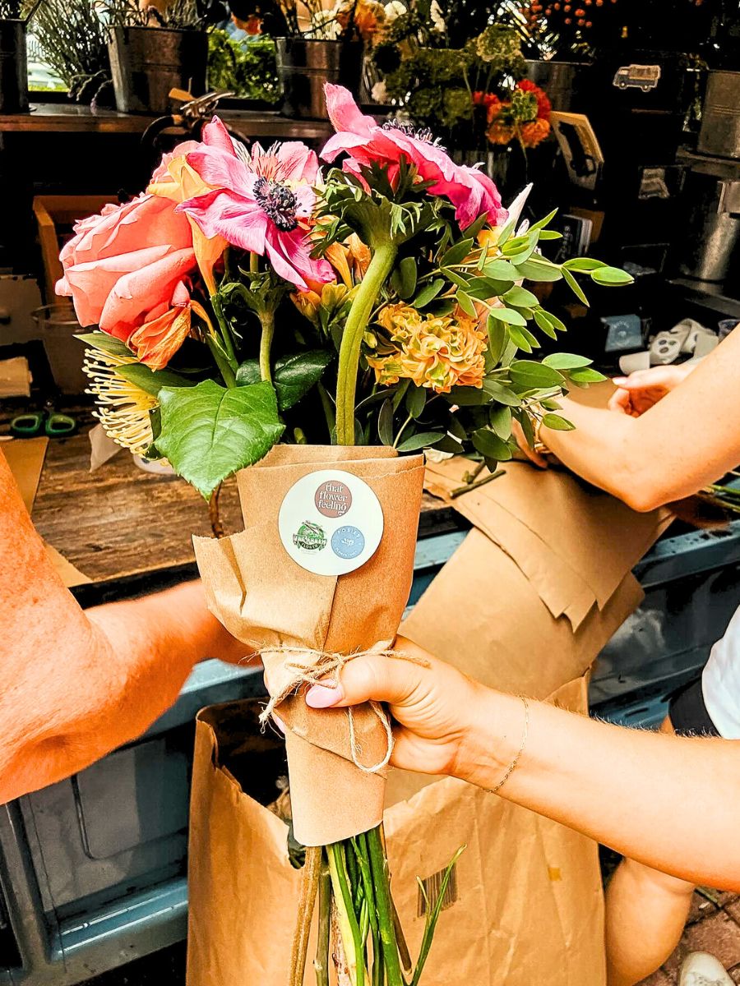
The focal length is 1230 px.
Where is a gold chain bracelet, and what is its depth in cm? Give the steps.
Pixel: (519, 750)
Edge pixels: (497, 794), (528, 700)
Apparent size = √((528 - 497)² + (794 - 700)²) = 99 px
Real size ≈ 6.8 cm
Distance = focal length · real size / apparent size = 1230 · 6.8 / 99 = 84.5 cm
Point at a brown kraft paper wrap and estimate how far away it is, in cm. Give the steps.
Pixel: (317, 623)
Edge pixels: (309, 445), (330, 842)
Apparent size = √((330 - 309)² + (842 - 445)²) = 398 px
Real size ≈ 25.0 cm
Distance = focal length · real size / apparent size = 1230 · 25.0 / 398 = 77.3 cm
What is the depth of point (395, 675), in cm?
80.0
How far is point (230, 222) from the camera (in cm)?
69.2
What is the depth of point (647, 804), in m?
0.836
